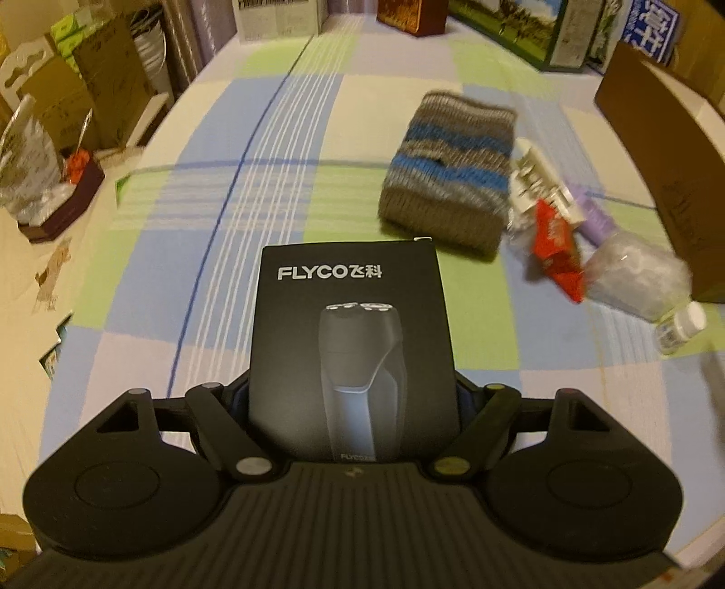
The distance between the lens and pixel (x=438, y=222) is 218 millimeters.
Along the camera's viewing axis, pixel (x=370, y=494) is 53 millimeters out.
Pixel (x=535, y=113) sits 328 millimeters from the camera.
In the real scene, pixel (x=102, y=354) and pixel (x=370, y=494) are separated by 237 millimeters, point to point.
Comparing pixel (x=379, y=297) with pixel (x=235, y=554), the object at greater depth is pixel (x=379, y=297).
